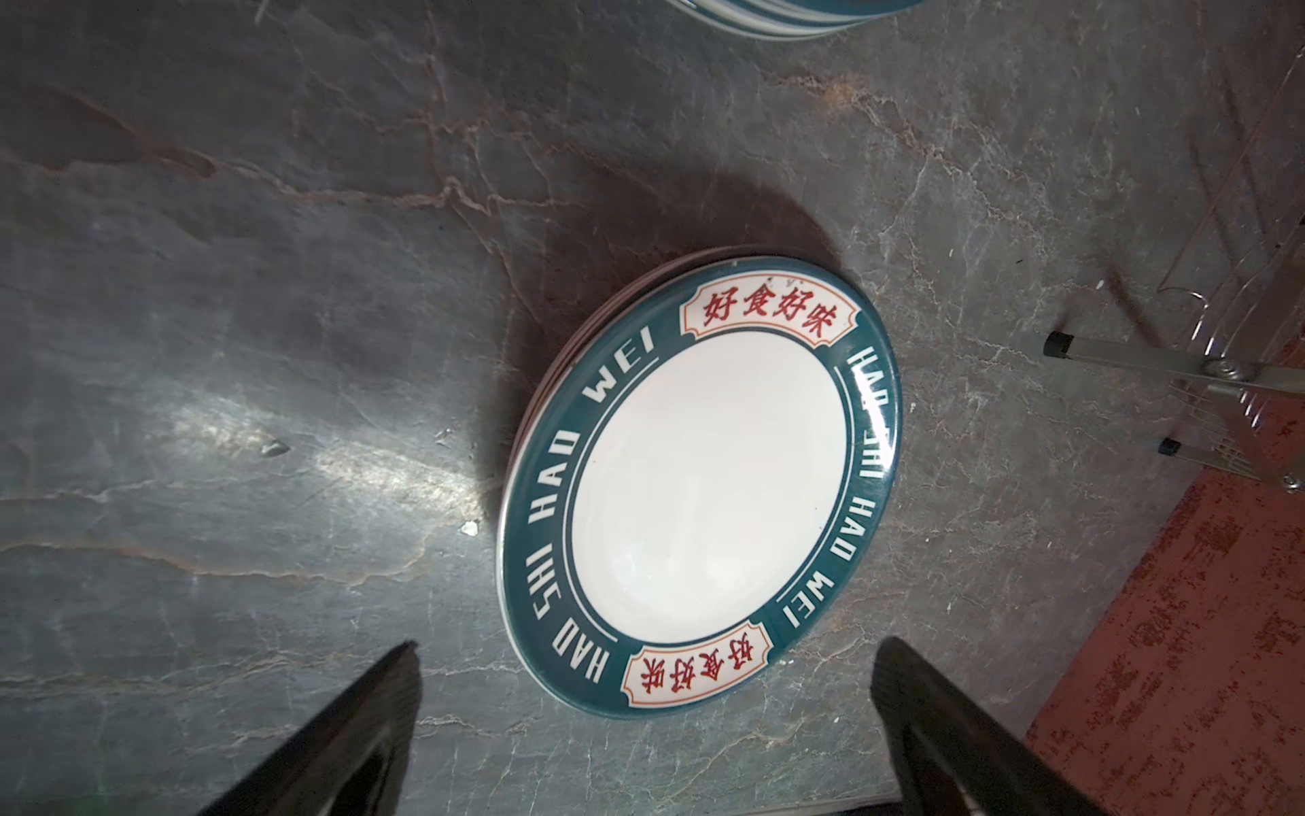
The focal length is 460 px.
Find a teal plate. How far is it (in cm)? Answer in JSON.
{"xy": [704, 463], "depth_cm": 20.1}
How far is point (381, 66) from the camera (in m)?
0.121
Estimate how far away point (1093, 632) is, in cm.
62.6
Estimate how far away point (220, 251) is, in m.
0.119
